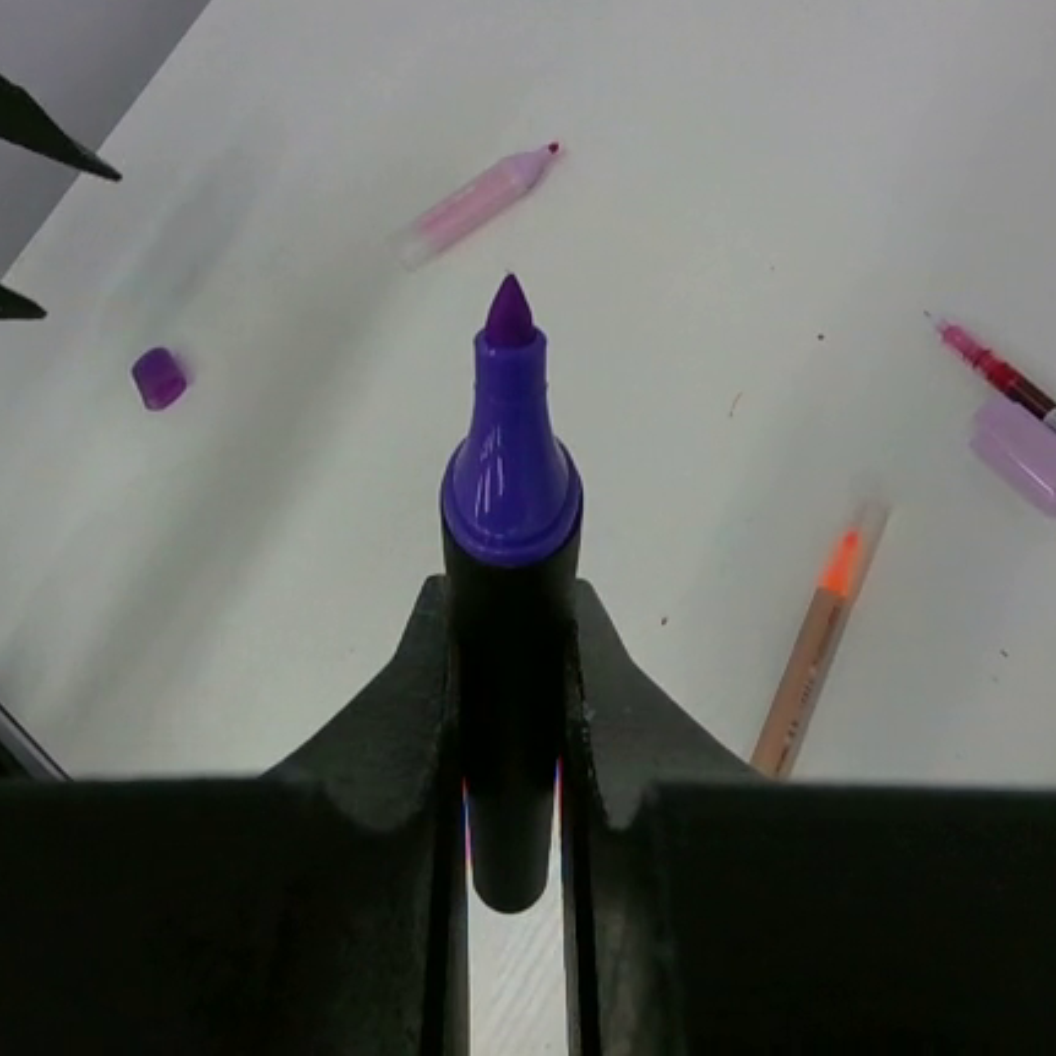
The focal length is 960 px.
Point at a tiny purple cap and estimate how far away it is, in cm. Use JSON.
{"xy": [160, 376], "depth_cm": 54.0}
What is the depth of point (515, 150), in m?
0.517
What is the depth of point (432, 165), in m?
0.537
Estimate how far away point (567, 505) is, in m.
0.110
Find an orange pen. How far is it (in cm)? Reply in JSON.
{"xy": [819, 633], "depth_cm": 34.8}
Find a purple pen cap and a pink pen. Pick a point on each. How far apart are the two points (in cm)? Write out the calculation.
Purple pen cap: at (1020, 449), depth ≈ 34.0 cm
Pink pen: at (515, 175), depth ≈ 49.7 cm
Gap across the image ≈ 23.4 cm
Depth gap = 49.7 − 34.0 = 15.7 cm
Straight-line distance = √(gap across the image² + depth gap²) = √(23.4² + 15.7²) = 28.2 cm
